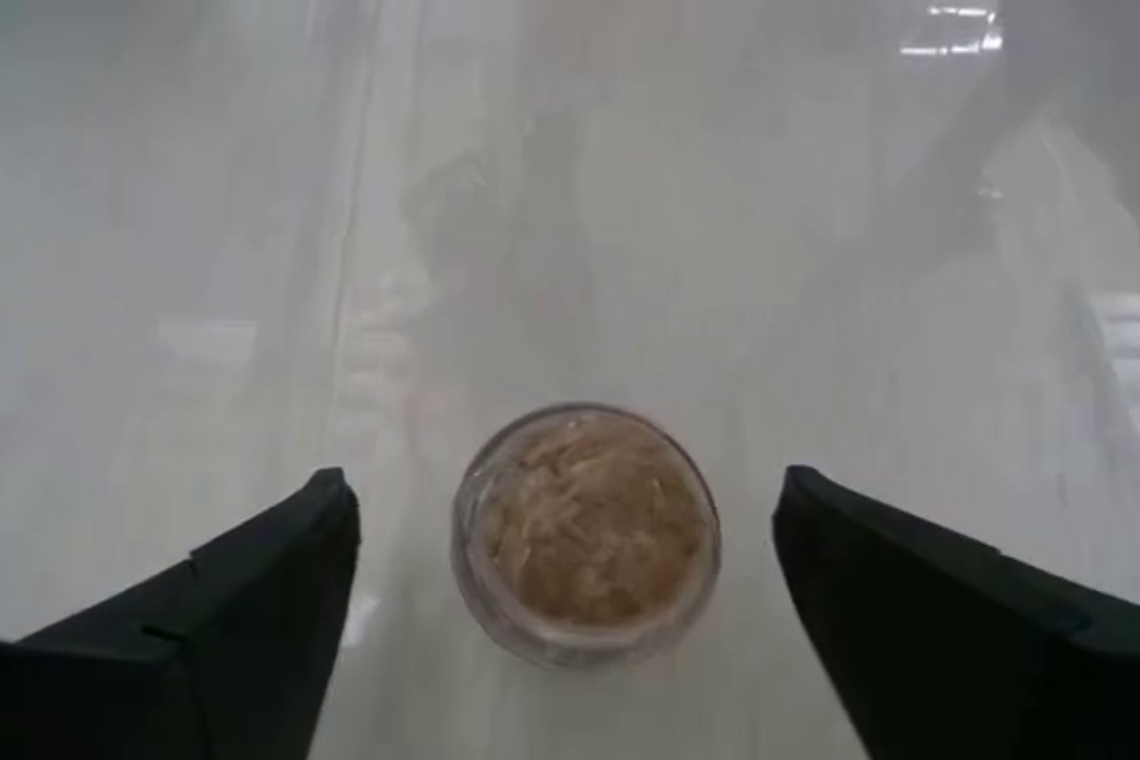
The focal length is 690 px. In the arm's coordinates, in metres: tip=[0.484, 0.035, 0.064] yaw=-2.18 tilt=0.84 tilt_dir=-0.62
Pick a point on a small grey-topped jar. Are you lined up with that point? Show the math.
Small grey-topped jar: pixel (585, 526)
Spot straight below the gripper: (565, 505)
Error right in the picture: about 0.001 m
Error up in the picture: about -0.009 m
Picture right, in the arm's axes = (cos(yaw), sin(yaw)) = (cos(-2.18), sin(-2.18)) = (-0.572, -0.820)
Picture up, in the arm's axes = (-sin(yaw), cos(yaw)) = (0.820, -0.572)
Move = error right * picture right + error up * picture up = 0.001 * (-0.572, -0.820) + (-0.009) * (0.820, -0.572) = (-0.008, 0.004) m
New position = tip + move = (0.484, 0.035) + (-0.008, 0.004) = (0.476, 0.039) m
Distance to move = sqrt((-0.008)^2 + 0.004^2) = 0.009 m
Lined up (within 0.02 m)? 0.009 < 0.02, so yes
